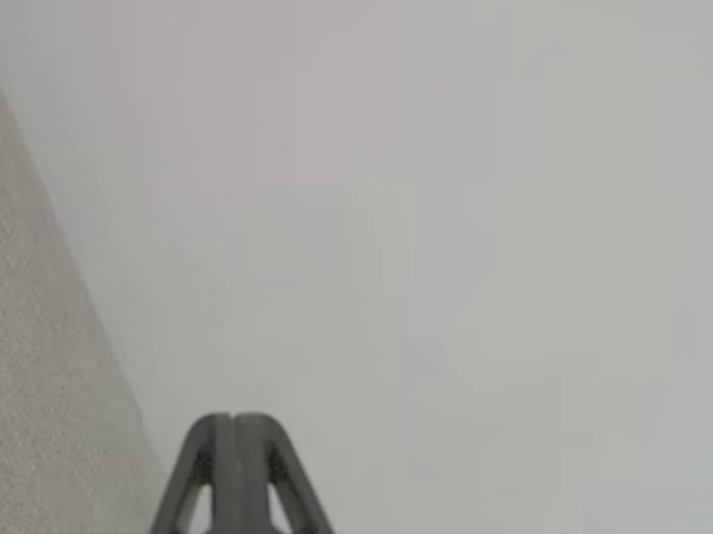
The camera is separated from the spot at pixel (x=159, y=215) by 62.3 cm.
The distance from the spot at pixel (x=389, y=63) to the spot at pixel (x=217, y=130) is 13.6 cm.
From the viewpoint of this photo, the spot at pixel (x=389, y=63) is 57.9 cm away.
